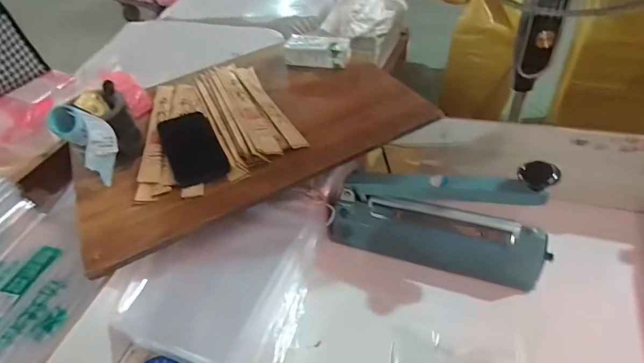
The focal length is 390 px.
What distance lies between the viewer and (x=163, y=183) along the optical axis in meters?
0.572

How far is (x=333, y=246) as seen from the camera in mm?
641

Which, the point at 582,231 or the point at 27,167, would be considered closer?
the point at 582,231

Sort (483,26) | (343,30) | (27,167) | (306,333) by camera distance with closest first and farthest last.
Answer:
(306,333)
(27,167)
(483,26)
(343,30)

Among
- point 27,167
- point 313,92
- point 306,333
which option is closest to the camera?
point 306,333

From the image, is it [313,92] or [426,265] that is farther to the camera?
[313,92]

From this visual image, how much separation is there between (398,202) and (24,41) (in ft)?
3.721

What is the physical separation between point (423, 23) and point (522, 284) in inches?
67.80

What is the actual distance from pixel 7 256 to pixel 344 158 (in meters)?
0.815

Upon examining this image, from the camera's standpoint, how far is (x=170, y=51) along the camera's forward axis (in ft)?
5.534

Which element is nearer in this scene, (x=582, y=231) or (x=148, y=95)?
(x=582, y=231)

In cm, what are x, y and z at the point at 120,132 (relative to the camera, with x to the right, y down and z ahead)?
(-30.5, -7.4, 58.8)

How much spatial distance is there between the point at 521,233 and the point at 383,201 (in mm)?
195

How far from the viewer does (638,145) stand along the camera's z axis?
56.8 cm

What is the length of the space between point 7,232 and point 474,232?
100.9 centimetres

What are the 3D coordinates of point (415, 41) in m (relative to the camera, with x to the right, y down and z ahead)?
(0.495, -0.740, 2.049)

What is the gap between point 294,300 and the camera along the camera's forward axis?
532 millimetres

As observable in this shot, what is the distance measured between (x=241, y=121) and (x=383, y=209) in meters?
0.264

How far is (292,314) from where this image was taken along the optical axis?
0.521m

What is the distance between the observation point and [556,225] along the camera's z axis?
64.0cm

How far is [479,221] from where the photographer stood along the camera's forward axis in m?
0.557

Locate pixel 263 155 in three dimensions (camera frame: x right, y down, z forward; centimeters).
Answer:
(-8.6, -3.8, 57.5)

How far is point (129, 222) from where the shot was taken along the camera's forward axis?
528mm
